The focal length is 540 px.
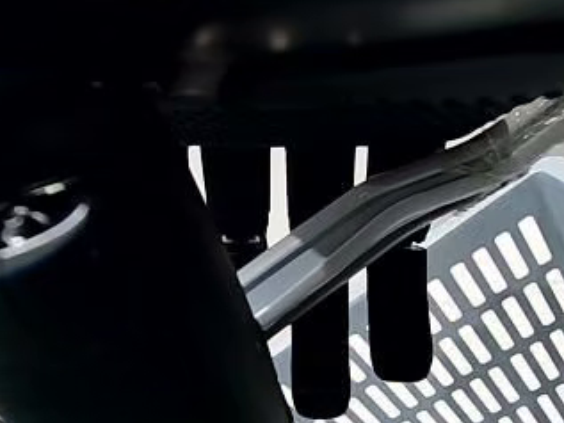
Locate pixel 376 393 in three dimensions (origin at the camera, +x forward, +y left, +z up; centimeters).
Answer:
(36.5, -6.7, -12.8)

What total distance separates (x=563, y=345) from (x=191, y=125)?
358mm

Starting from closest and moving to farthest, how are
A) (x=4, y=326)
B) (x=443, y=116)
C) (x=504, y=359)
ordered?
(x=4, y=326) < (x=443, y=116) < (x=504, y=359)

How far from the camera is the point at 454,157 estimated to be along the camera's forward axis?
8.6 cm

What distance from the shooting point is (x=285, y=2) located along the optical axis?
0.051 meters

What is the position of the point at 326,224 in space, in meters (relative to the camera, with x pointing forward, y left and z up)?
(0.082, -0.007, -0.002)

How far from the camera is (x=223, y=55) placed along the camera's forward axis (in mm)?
54

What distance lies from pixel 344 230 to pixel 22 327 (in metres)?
0.048

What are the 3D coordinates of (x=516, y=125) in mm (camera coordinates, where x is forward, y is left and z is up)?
(86, -36, 13)

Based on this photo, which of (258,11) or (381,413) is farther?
(381,413)

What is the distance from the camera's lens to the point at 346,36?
0.054 meters

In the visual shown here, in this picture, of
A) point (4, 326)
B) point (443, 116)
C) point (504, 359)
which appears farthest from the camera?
point (504, 359)

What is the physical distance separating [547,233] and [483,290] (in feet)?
0.164

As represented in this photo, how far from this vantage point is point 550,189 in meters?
0.274

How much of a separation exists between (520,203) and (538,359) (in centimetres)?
11.2

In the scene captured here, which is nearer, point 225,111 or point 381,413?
point 225,111

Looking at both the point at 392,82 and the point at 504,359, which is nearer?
the point at 392,82

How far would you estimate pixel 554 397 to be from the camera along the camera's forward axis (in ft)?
1.172

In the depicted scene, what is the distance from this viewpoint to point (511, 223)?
0.323 meters

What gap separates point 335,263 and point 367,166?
0.020 m

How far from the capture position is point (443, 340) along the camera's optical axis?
1.158ft

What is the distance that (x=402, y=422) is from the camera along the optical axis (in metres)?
0.369
